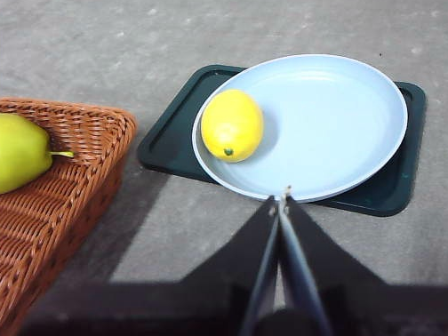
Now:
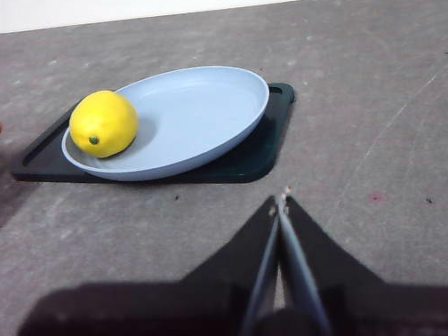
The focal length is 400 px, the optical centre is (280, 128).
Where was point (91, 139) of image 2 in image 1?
[226, 150]
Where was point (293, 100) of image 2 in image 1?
[425, 110]
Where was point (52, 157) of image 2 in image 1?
[178, 149]
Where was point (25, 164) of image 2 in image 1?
[151, 149]
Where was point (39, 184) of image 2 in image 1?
[168, 176]
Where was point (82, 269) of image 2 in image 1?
hidden
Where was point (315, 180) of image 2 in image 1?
out of view
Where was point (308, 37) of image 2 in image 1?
[434, 13]
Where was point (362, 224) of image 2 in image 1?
out of view
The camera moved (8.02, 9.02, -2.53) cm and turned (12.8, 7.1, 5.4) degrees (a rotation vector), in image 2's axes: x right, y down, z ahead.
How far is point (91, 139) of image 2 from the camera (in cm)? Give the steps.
In image 1: (226, 150)
Lens distortion: small
With the camera's turn undone = (226, 150) rotated by (-12.8, -7.1, -5.4) degrees = (178, 252)
Disparity in y = 252 - 139 = 113 px
Pixels from centre = 252 - 128 = 124 px
Depth = (focal length × move down - pixels from centre × move ahead) / disparity = (400 × 9.02 - 124 × (-2.53)) / 113 = (3608 - (-313.72)) / 113 = 3921.72 / 113 = 34.7 cm
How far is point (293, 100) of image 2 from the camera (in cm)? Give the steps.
In image 1: (425, 110)
Lens distortion: small
With the camera's turn undone = (425, 110) rotated by (-12.8, -7.1, -5.4) degrees = (374, 188)
Disparity in y = 188 - 100 = 88 px
Pixels from centre = 188 - 128 = 60 px
Depth = (focal length × move down - pixels from centre × move ahead) / disparity = (400 × 9.02 - 60 × (-2.53)) / 88 = (3608 - (-151.8)) / 88 = 3759.8 / 88 = 42.7 cm
